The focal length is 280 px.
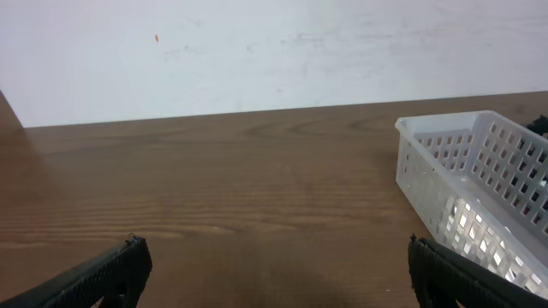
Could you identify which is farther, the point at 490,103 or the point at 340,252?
the point at 490,103

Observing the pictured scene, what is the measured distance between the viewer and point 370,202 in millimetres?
351

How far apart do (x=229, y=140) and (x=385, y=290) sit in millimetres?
350

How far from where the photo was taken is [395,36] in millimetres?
544

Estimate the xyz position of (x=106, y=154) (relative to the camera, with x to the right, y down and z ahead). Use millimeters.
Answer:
(-304, 0, 494)

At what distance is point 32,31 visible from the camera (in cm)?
51.3

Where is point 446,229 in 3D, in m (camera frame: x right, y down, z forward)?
(0.166, 0.073, 0.269)

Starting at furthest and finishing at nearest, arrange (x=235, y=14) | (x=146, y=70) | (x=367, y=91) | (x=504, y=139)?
(x=367, y=91) > (x=146, y=70) > (x=235, y=14) > (x=504, y=139)

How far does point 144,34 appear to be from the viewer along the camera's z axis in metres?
0.523

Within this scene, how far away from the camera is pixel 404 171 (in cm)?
34.8

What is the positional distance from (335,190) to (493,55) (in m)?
0.496

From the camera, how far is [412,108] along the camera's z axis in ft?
1.925

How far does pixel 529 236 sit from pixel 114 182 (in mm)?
531

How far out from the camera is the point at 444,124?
13.59 inches

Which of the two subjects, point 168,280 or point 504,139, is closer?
point 168,280

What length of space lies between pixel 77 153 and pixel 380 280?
1.755 ft

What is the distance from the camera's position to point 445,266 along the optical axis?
0.075 meters

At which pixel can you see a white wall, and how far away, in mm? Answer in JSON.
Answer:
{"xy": [256, 51], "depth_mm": 548}
